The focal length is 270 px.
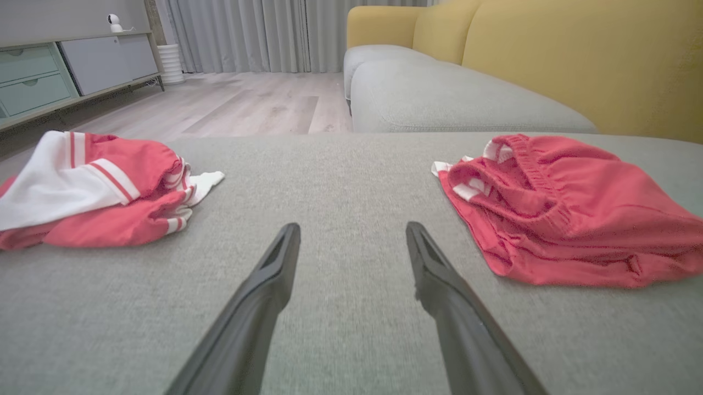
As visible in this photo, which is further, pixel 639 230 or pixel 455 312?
pixel 639 230

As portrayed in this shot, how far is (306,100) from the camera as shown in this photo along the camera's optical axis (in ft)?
7.02

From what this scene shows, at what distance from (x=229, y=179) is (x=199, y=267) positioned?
0.13m

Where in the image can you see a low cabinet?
(54,66)

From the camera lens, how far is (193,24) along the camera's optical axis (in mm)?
3008

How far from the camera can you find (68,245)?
20.2 cm

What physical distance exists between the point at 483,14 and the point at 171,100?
229.0 centimetres

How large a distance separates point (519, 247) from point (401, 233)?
8.3 centimetres

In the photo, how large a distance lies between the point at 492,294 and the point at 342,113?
181.2 centimetres

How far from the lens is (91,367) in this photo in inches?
5.45

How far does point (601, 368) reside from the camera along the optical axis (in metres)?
0.14

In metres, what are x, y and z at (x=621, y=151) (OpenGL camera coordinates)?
(0.370, 0.081, -0.354)

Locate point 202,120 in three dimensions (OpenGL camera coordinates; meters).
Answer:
(-0.966, 0.580, -1.710)

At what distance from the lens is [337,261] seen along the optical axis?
192 millimetres

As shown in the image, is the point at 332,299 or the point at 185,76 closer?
the point at 332,299

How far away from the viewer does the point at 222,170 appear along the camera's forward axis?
0.31 meters

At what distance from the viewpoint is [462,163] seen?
9.31 inches

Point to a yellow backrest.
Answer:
(576,60)

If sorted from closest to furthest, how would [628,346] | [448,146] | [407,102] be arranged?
[628,346]
[448,146]
[407,102]
